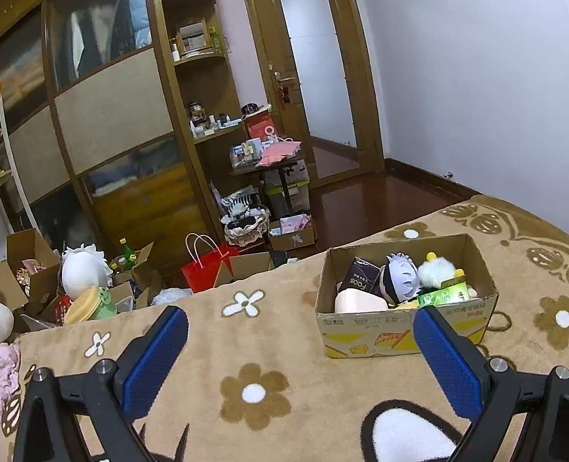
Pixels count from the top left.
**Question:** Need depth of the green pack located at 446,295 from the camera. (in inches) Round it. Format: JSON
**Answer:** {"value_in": 12}

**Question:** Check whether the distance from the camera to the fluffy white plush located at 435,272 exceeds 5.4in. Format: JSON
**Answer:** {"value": true}

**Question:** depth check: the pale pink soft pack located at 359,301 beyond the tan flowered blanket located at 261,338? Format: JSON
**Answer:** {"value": false}

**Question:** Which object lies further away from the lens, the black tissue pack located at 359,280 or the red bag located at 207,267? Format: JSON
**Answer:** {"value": "red bag"}

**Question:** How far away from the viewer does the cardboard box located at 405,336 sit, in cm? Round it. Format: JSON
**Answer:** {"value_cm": 31}

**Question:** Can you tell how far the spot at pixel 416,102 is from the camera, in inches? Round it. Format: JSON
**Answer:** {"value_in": 64}

